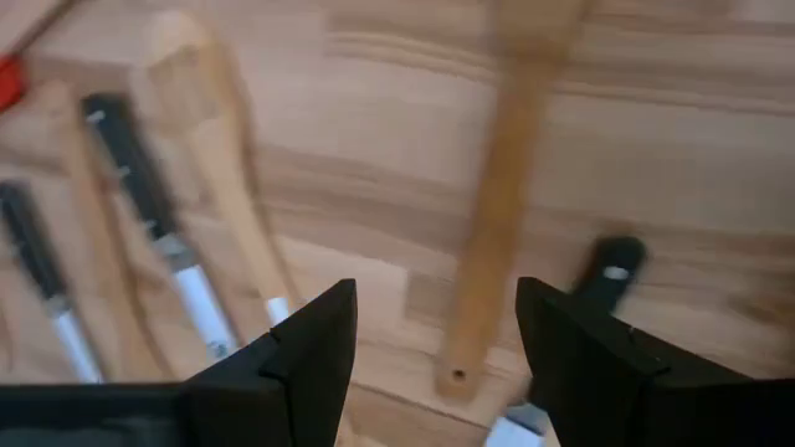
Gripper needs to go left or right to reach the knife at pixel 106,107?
left
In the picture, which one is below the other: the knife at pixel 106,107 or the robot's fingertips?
the robot's fingertips
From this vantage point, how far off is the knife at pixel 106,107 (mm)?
approx. 252 mm
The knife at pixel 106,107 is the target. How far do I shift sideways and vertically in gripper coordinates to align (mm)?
left by 200 mm, up by 36 mm
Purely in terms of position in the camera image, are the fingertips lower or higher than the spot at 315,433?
higher
